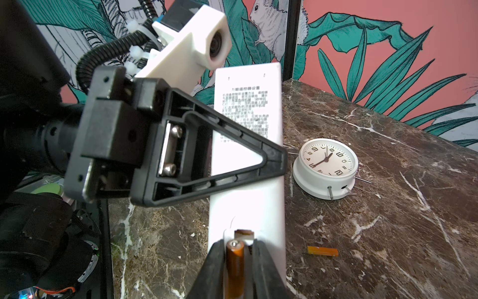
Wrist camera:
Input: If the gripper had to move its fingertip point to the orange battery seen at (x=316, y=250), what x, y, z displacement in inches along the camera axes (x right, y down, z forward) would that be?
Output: (4.8, 3.4, 6.3)
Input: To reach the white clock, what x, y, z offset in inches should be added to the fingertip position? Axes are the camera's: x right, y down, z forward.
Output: (6.7, -1.4, 8.9)
